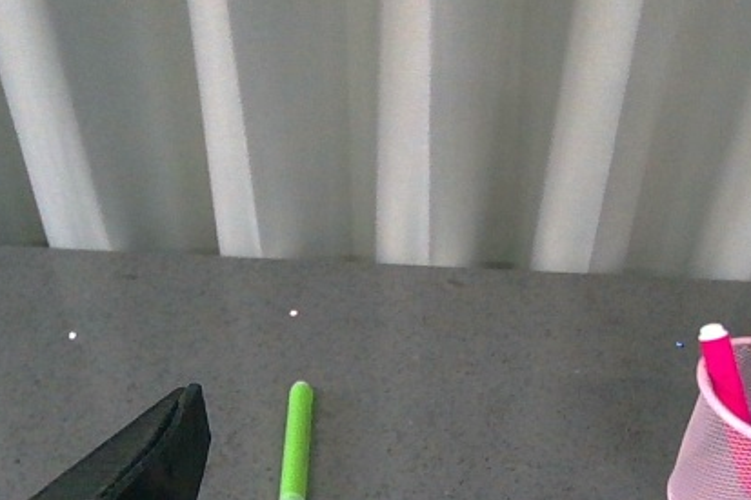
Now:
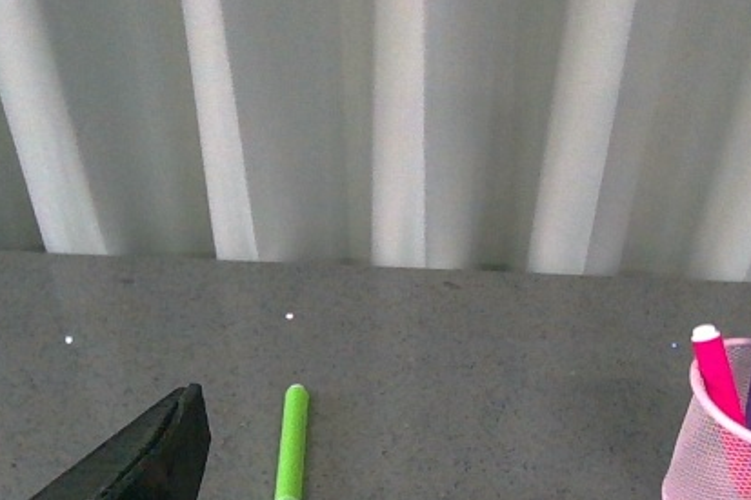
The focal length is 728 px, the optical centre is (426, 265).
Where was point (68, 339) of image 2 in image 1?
[71, 334]
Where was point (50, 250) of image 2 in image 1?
[53, 245]
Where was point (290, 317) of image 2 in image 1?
[293, 314]
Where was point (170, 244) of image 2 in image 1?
[173, 240]
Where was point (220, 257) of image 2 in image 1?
[224, 253]
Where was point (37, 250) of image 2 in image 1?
[40, 245]
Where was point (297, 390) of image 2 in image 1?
[301, 387]
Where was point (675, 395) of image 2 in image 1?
[680, 394]
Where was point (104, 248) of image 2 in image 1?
[107, 243]
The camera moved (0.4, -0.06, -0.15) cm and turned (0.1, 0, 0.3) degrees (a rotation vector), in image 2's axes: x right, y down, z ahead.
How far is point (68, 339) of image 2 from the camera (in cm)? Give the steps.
Same point in image 1: (71, 334)
Lens distortion: small
Without the rotation = (71, 334) rotated by (-0.1, 0, -0.3) degrees = (71, 337)
Parallax in x = 71 - 68 = 3 px, too small to triangulate
Depth: about 55.4 cm
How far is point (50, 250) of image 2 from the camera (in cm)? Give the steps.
Same point in image 1: (53, 245)
Lens distortion: small
Without the rotation = (53, 245) rotated by (-0.1, 0, -0.3) degrees = (53, 248)
Parallax in x = 53 - 50 = 3 px, too small to triangulate
Depth: about 66.8 cm
